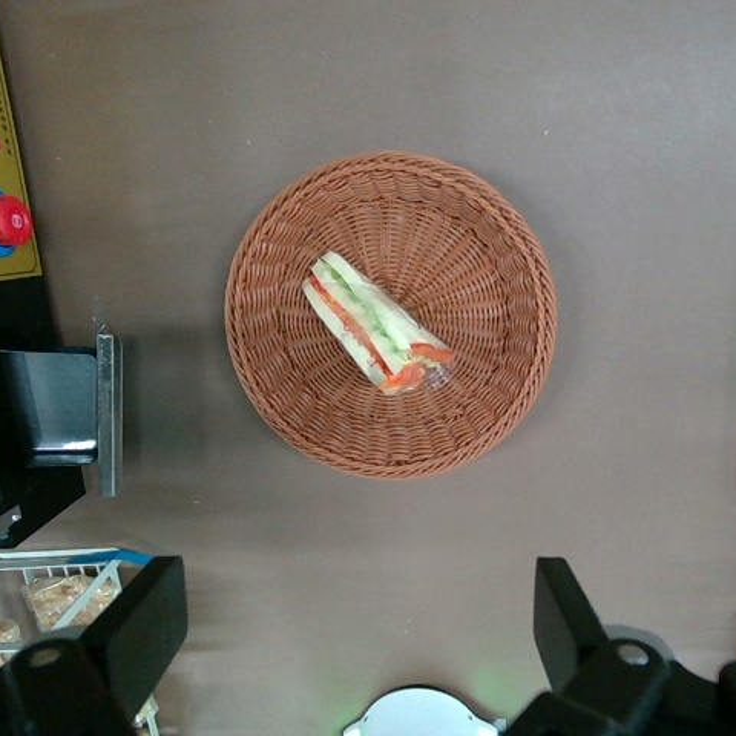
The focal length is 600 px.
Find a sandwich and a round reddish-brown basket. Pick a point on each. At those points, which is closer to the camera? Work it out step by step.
Sandwich: pixel (373, 325), depth ≈ 48.0 cm
Round reddish-brown basket: pixel (485, 246), depth ≈ 54.0 cm
Compare the depths: 48.0 < 54.0
Closer to the camera: sandwich
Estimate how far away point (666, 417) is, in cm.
59.2
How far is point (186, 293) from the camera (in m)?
0.58
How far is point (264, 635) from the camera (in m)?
0.70
